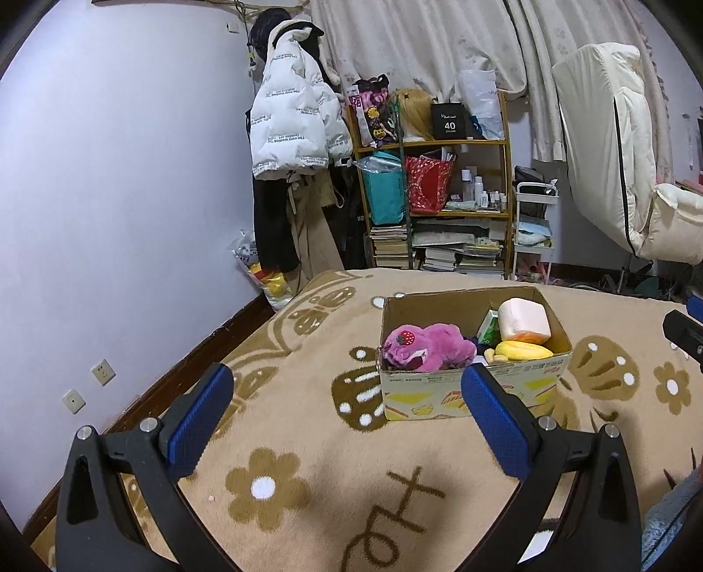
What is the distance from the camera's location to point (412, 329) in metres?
0.301

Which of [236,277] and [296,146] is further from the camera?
[236,277]

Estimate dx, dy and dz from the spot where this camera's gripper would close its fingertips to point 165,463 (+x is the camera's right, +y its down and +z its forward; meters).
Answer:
(-0.051, 0.015, -0.079)

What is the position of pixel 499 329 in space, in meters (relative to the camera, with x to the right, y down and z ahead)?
(0.207, 0.057, 0.326)

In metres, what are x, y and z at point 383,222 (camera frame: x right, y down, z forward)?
(0.167, -0.297, 1.222)

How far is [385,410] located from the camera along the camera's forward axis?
32.3 cm

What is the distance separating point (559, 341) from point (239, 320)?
1.380 m

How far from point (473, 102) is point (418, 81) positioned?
1.136 ft

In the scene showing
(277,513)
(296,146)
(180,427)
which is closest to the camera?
(180,427)

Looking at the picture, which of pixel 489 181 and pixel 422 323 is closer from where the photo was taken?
pixel 422 323

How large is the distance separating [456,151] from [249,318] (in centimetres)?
141.3

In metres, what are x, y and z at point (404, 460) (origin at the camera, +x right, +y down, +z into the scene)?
(0.071, 0.213, 0.281)

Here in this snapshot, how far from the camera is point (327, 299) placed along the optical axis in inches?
25.99

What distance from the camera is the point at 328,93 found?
3.122 ft

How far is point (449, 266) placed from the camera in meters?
1.239

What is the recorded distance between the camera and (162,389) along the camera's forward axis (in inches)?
37.21

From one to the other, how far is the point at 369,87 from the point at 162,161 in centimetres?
94.3

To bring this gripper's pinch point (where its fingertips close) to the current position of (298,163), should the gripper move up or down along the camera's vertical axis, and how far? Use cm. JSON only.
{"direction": "up", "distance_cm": 47.8}

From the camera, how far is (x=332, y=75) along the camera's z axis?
1.062 m

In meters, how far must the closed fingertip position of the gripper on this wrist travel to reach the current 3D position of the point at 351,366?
0.316

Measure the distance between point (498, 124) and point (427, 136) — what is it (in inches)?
12.99

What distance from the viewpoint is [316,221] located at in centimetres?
125.7

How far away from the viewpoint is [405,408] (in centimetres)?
31.4

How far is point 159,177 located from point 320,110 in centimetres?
73.9

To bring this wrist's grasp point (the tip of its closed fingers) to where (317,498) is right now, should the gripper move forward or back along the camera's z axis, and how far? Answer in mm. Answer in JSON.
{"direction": "forward", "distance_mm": 117}

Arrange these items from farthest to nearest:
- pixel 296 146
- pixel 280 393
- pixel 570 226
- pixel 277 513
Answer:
pixel 570 226
pixel 296 146
pixel 280 393
pixel 277 513

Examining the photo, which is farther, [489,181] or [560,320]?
[489,181]
